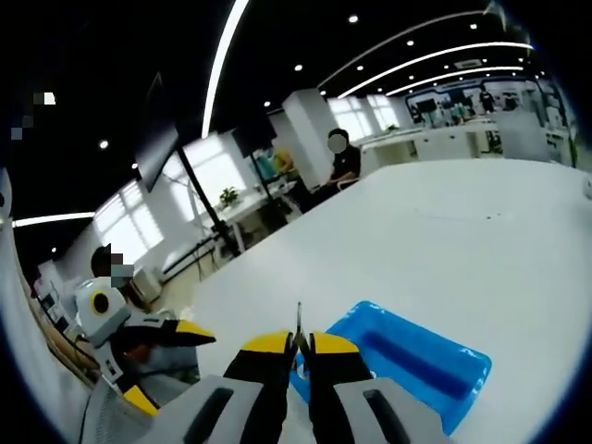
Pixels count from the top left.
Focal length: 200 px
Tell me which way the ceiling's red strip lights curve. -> The strip lights are white, not red.
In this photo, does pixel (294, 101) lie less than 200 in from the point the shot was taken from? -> yes
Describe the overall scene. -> A robot's gripper with yellow-and-black fingers reaches over a large white tabletop in a bright, open office or lab. Another robotic gripper is at the left, and a few people sit in the background near windows and desks. The dark ceiling is lined with long strip lights and small spotlights.
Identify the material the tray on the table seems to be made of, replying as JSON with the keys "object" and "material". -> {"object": "tray", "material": "plastic"}
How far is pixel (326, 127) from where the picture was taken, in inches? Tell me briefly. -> Measured from the camera, pixel (326, 127) is 138.8 in away.
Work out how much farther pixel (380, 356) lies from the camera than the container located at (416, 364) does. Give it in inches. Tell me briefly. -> Measured from the camera, pixel (380, 356) sits behind the container located at (416, 364) by 1.4 in.
